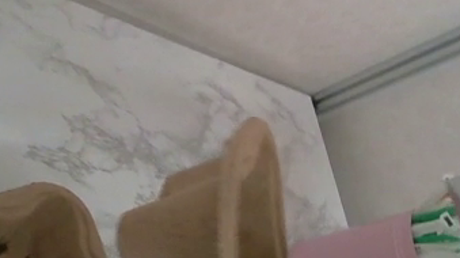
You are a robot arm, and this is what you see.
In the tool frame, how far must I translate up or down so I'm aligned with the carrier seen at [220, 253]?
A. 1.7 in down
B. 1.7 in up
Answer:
A
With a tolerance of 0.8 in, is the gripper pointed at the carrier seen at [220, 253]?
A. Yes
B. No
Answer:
B
